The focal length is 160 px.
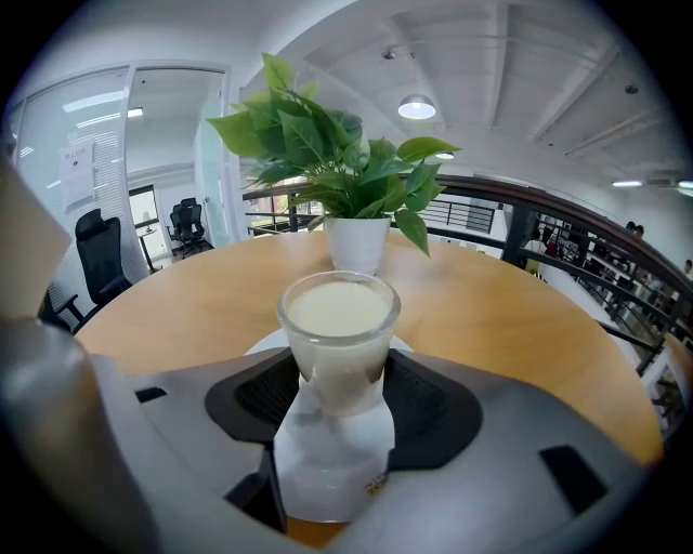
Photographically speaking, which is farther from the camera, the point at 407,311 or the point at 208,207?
the point at 208,207

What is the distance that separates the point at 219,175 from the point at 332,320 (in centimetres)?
202.9

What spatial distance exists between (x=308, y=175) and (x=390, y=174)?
0.331ft

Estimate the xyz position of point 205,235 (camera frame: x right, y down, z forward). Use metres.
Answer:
(-3.260, -0.882, 3.100)

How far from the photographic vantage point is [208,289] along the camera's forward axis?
0.223 metres

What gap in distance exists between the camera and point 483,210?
158.07 inches

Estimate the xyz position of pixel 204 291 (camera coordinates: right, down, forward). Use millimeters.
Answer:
(-227, 30, 216)

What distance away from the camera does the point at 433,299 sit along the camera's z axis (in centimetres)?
21.0

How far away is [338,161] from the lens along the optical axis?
0.187 m

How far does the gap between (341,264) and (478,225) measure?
20.114 feet

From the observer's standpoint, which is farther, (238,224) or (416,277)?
(238,224)

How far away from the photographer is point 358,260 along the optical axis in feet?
0.783

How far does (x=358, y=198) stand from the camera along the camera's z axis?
0.639 ft

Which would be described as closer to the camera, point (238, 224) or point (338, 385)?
point (338, 385)

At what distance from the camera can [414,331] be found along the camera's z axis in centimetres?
15.9

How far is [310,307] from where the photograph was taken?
0.072 metres

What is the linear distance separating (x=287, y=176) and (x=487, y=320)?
1.020 feet

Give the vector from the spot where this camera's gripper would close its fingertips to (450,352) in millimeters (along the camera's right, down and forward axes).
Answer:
(109, 23, 25)

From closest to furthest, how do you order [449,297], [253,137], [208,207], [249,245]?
[253,137], [449,297], [249,245], [208,207]

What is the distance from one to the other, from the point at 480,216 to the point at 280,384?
246.52 inches

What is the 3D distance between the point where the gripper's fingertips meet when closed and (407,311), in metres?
0.118

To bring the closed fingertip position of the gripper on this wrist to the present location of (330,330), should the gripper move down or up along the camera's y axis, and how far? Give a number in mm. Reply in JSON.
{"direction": "up", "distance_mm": 30}

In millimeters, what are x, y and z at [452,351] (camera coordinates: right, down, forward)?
(104, 76, 132)

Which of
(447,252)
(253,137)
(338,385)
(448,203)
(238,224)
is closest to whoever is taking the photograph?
(338,385)

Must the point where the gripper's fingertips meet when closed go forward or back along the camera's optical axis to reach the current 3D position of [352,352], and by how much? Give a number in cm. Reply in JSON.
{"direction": "back", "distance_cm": 4.7}

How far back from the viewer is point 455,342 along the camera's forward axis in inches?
5.53
